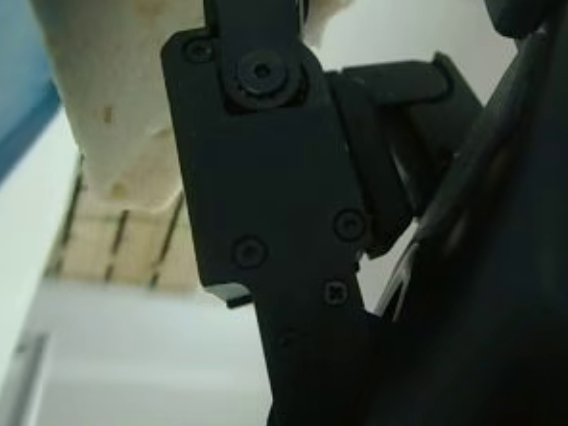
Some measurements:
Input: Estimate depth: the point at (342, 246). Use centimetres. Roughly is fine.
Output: 8 centimetres
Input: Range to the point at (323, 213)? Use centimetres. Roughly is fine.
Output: 8 centimetres
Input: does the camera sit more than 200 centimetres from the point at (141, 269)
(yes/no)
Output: Yes
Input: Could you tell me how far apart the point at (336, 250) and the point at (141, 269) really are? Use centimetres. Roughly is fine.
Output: 365 centimetres
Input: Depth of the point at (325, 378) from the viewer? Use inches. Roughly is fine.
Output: 3 inches
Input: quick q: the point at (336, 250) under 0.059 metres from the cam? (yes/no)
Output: No
